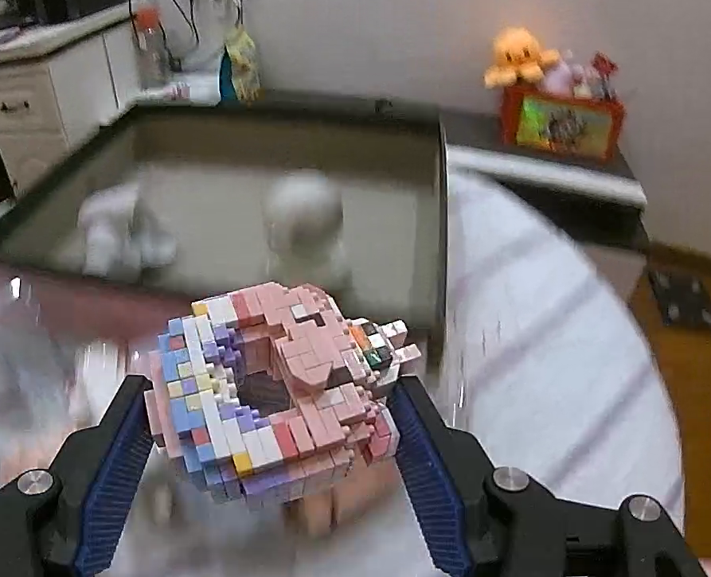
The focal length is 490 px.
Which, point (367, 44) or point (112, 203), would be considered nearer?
point (112, 203)

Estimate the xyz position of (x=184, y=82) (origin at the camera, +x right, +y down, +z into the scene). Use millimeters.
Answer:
(-517, -645, 1368)

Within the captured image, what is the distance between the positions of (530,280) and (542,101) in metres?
0.989

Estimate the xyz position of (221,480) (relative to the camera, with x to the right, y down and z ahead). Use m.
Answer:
(-0.025, 0.039, 0.090)

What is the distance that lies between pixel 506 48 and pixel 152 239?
3.688ft

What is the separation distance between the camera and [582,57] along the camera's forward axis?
3.964 ft

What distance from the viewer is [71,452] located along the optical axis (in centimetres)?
7.6

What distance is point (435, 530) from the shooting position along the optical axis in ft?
0.269

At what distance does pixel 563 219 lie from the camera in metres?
1.149

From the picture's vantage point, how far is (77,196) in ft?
1.111

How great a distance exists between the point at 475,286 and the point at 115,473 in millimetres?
266

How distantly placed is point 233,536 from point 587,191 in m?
1.129

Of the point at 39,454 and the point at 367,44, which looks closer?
the point at 39,454

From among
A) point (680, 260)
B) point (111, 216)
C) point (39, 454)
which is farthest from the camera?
point (680, 260)

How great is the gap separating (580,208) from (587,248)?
0.104m

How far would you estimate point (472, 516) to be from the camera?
0.240ft

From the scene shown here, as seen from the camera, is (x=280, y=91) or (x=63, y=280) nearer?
(x=63, y=280)

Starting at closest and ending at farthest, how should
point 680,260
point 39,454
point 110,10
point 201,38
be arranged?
1. point 39,454
2. point 110,10
3. point 201,38
4. point 680,260

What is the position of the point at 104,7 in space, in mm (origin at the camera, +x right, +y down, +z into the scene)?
(-706, -833, 1132)

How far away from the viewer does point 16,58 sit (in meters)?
0.925

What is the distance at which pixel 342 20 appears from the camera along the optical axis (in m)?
1.277

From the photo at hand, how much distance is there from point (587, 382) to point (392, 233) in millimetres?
171

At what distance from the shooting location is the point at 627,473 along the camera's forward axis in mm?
214
